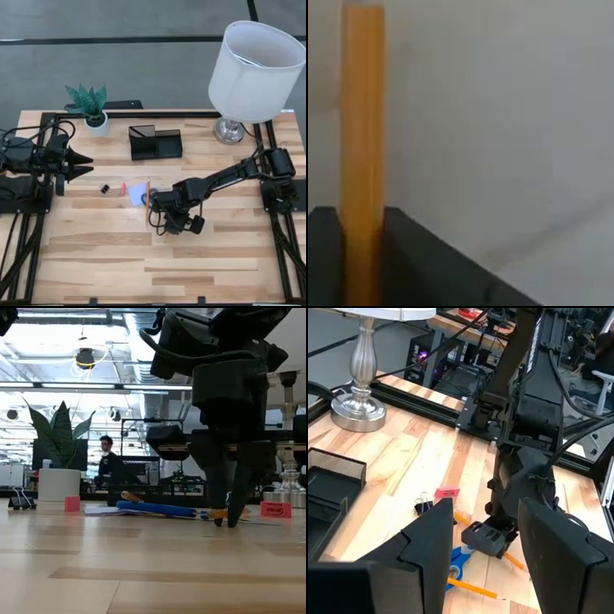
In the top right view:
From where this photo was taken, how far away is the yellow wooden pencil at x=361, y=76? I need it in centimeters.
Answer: 9.4
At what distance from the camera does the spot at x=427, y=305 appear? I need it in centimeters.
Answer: 7.5
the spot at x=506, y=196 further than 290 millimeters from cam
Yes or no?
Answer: No.
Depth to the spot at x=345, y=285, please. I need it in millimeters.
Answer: 92
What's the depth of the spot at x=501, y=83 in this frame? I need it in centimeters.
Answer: 11.7
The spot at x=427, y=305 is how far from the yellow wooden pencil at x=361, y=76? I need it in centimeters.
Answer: 3.9
